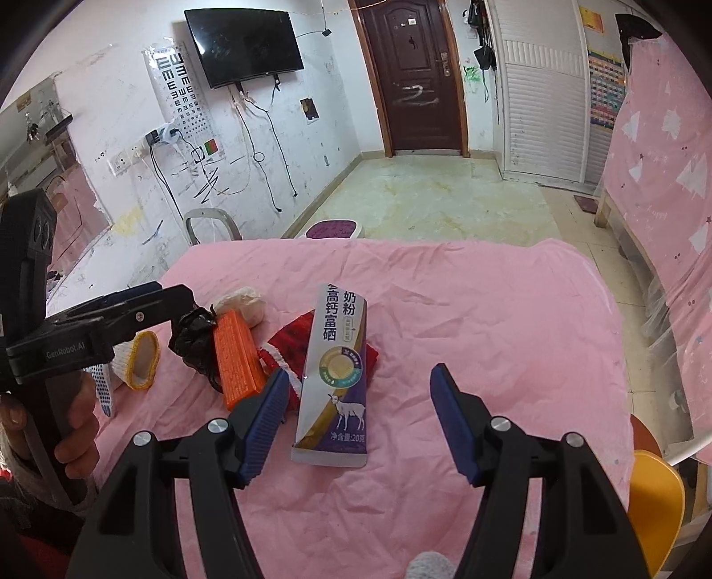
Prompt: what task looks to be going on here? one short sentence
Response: Someone seems to be using a hand-held gripper to pick up or sort small packets on a table.

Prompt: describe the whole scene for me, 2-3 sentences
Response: A table with a pink cover holds a few packets, including a tall purple and grey one with a goat on it, with black gripper jaws in the foreground. Another gripper-like device is held by a hand at the left. Behind the table is a room with marked white walls, a mounted TV, an eye chart and a dark brown door.

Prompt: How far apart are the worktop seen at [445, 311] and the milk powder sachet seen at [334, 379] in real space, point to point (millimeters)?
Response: 104 mm.

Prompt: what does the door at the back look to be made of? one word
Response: Wood

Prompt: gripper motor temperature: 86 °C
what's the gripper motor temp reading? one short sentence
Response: The gripper motor temperature is 86 °C.

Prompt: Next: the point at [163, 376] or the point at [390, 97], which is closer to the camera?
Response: The point at [163, 376].

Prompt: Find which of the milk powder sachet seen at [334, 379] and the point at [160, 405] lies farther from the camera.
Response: The point at [160, 405].

